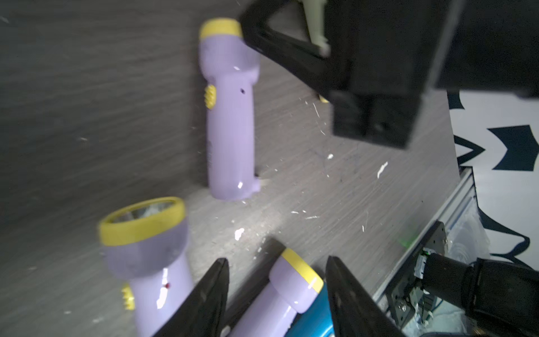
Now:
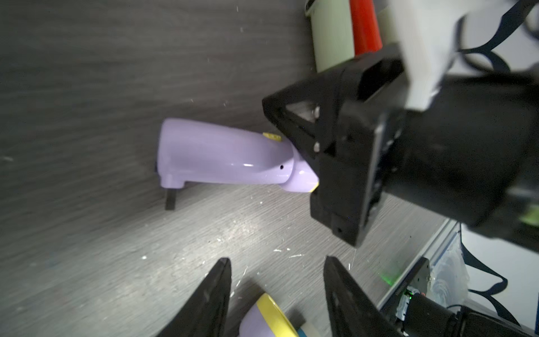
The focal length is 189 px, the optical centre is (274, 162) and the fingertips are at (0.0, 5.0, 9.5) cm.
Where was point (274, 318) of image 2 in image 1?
[300, 264]
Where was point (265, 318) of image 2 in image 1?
[292, 265]
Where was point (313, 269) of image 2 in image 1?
[328, 230]
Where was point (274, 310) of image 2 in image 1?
[299, 259]
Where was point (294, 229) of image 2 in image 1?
[307, 193]
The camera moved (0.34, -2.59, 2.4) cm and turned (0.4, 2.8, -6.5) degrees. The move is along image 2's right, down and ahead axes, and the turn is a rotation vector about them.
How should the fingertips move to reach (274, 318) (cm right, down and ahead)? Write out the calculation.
In image 1: (300, 264)
Lens distortion: small
Without the rotation = (300, 264) rotated by (-0.4, -2.8, 6.5) degrees = (279, 267)
Shift in y = 267 - 318 = -51 px
Pixels from centre = 267 - 162 = 105 px
Depth = (focal length · move down - pixels from centre · move ahead) / shift = (189 · (-2.59) - 105 · 2.4) / (-51) = (-489.51 - 252) / (-51) = -741.51 / (-51) = 14.5 cm
Right of the camera ≈ 0.0 cm
Down from the camera ≈ 11.3 cm
From the fingertips = (right, down, depth) - fingertips = (0.0, 11.3, 14.5) - (0.0, 5.0, 9.5) = (0.0, 6.3, 5.0) cm
Would the fingertips close on that exact spot? no
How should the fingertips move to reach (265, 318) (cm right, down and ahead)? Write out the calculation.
In image 1: (292, 265)
Lens distortion: small
Without the rotation = (292, 265) rotated by (-0.4, -2.8, 6.5) degrees = (271, 267)
Shift in y = 267 - 318 = -51 px
Pixels from centre = 267 - 162 = 105 px
Depth = (focal length · move down - pixels from centre · move ahead) / shift = (189 · (-2.59) - 105 · 2.4) / (-51) = (-489.51 - 252) / (-51) = -741.51 / (-51) = 14.5 cm
Right of the camera ≈ -0.7 cm
Down from the camera ≈ 11.3 cm
From the fingertips = (right, down, depth) - fingertips = (-0.7, 11.3, 14.5) - (0.0, 5.0, 9.5) = (-0.7, 6.3, 5.0) cm
Would the fingertips close on that exact spot? no
